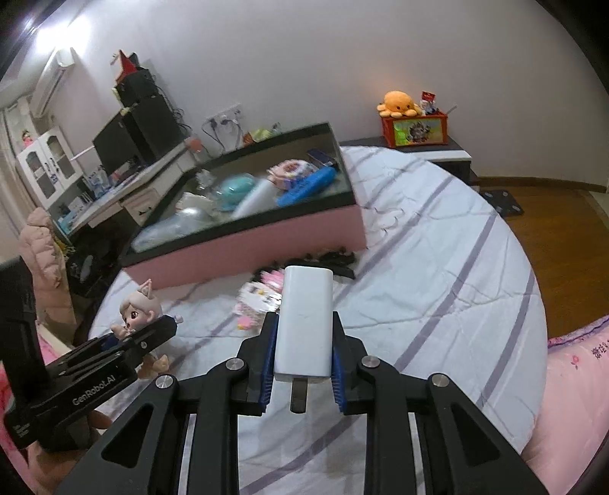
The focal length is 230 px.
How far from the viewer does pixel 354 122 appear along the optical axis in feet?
3.64

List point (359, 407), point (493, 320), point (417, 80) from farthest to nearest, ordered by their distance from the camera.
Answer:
1. point (417, 80)
2. point (493, 320)
3. point (359, 407)

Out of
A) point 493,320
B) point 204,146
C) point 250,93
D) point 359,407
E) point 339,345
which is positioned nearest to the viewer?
point 359,407

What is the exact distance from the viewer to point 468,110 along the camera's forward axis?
871mm

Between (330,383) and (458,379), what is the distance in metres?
0.08

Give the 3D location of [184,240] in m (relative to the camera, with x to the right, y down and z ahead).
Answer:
(-0.108, -0.020, 0.201)

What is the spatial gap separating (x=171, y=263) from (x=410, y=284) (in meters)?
0.23

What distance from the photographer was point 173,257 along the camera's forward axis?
21.4cm

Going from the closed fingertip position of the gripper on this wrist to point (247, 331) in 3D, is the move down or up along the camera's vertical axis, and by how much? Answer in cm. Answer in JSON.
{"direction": "down", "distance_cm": 2.0}

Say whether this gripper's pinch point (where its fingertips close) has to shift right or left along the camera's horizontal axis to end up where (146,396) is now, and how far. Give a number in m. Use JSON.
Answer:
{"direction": "left", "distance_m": 0.049}

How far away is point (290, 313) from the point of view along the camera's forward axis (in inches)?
3.62

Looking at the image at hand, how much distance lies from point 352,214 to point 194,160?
4.567 ft

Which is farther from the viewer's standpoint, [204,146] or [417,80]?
[204,146]

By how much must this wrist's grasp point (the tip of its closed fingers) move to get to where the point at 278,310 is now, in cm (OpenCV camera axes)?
(-1.6, -0.2, 3.0)

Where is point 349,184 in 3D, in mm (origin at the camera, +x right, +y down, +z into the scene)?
(39, -62, 179)

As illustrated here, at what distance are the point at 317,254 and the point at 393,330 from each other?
0.09m

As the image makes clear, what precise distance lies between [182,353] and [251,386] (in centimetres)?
15.0

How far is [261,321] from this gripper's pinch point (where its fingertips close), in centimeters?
4.6

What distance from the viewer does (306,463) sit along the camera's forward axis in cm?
9.9

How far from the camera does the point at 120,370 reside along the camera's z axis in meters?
0.09

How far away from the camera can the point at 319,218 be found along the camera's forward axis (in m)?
0.18

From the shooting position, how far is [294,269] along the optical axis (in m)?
0.10

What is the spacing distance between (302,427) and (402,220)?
0.19m

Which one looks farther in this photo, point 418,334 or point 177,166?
point 177,166

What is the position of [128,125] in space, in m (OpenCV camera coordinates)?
(-0.925, -0.734, 0.853)

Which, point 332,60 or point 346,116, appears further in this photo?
point 346,116

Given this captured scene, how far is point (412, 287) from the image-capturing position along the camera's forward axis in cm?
15.9
